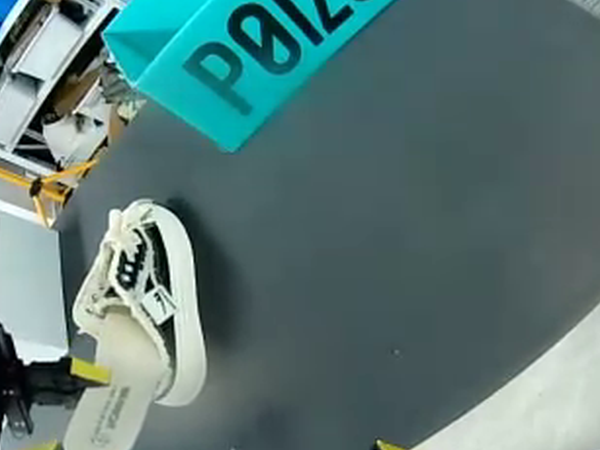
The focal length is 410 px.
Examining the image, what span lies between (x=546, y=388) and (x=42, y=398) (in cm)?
98.4

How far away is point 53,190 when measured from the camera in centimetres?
207.9

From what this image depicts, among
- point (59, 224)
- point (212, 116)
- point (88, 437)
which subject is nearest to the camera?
point (88, 437)

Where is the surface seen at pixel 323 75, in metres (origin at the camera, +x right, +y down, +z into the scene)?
(0.033, -0.176, 0.463)

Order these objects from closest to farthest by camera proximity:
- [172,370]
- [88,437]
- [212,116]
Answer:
[88,437], [172,370], [212,116]

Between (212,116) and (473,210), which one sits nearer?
(473,210)

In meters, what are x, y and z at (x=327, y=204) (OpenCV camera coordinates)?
(0.026, -0.020, 0.390)

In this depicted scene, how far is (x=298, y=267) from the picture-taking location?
14.98 inches

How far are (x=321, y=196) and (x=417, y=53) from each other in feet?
0.624

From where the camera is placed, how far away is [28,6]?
5.688ft

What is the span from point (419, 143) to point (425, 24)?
163mm

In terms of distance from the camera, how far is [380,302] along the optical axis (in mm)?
325

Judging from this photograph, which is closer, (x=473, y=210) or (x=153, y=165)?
(x=473, y=210)

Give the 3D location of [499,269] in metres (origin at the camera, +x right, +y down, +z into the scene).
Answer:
(0.151, 0.026, 0.284)

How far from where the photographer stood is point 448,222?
320 millimetres

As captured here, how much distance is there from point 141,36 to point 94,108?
74.30 inches

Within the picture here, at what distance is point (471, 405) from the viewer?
0.849 feet

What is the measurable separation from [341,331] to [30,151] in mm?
2739

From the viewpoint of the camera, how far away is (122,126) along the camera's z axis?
83.64 inches

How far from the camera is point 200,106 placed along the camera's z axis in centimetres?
43.3

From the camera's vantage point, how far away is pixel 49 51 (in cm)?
178.8

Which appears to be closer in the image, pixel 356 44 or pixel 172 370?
pixel 172 370

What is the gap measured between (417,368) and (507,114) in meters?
0.230
